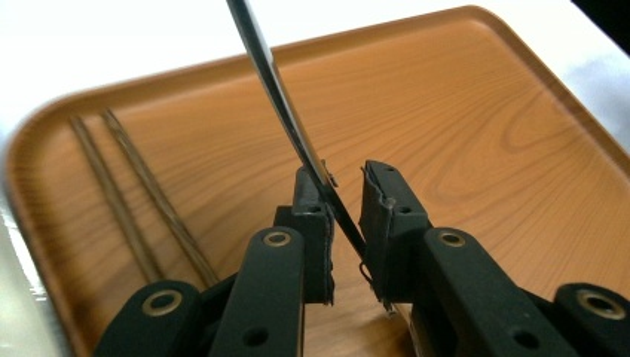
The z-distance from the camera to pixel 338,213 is 3 inches.
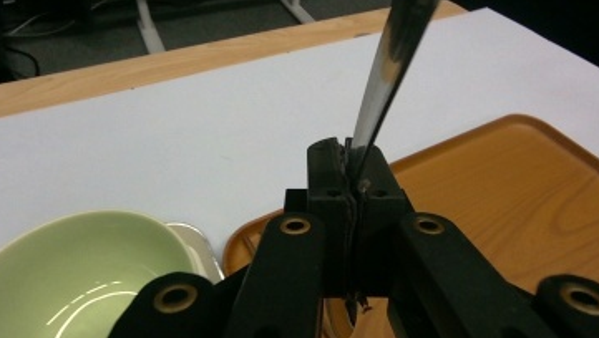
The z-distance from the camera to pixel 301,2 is 74 inches.
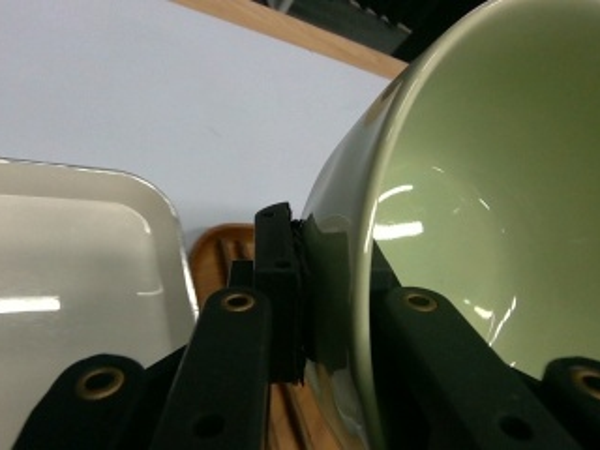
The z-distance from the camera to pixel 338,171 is 3 inches.
